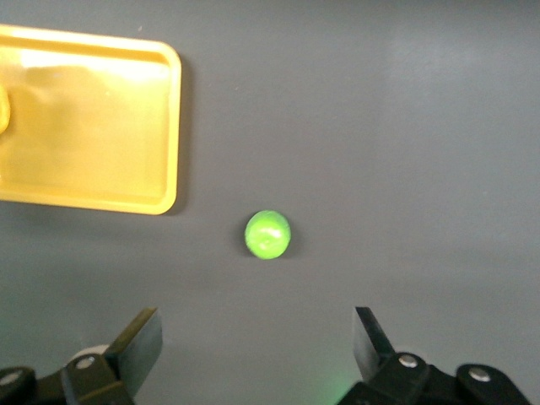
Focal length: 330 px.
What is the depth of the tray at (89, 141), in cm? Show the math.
True size ≈ 26.7 cm
Opposite edges: (79, 206), (95, 35)
Size in the image = √((95 − 79)² + (206 − 35)²) = 172 px
Distance = focal length × true size / size in the image = 330 × 26.7 / 172 = 51.2 cm
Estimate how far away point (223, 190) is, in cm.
55.5
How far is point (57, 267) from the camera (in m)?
0.585
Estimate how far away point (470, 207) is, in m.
0.561
